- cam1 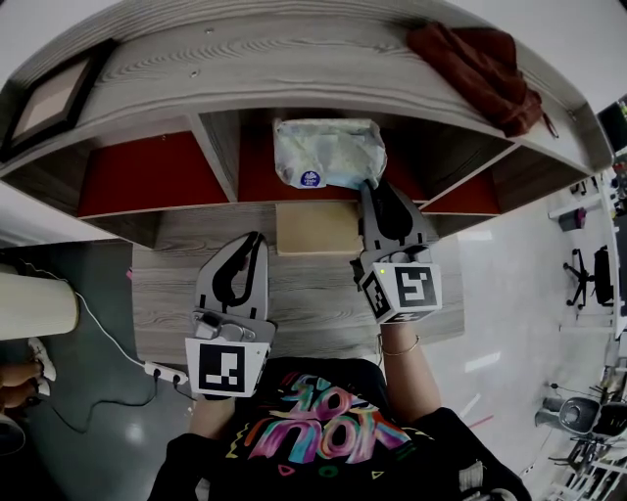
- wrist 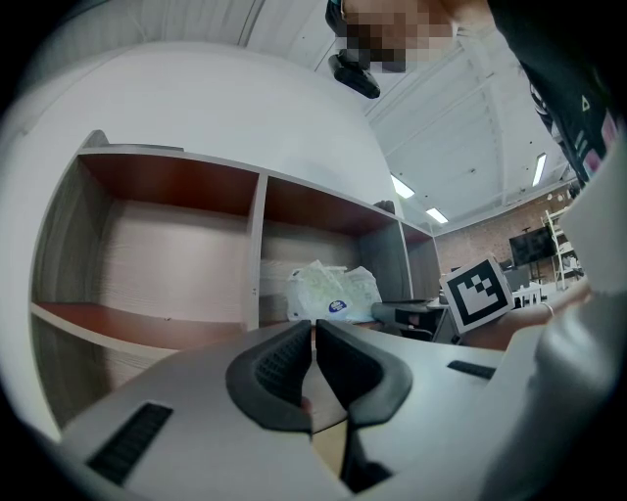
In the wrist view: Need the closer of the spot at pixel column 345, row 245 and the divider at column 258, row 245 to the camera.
The divider at column 258, row 245
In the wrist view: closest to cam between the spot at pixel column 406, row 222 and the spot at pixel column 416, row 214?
The spot at pixel column 406, row 222
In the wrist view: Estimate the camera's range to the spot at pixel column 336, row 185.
44.3 centimetres
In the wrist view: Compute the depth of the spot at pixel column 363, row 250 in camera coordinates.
41.4 centimetres
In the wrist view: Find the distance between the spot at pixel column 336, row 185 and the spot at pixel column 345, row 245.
19.7 centimetres
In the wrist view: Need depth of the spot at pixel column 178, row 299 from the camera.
18.8 centimetres
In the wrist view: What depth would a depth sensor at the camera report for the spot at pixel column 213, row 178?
17.6 centimetres
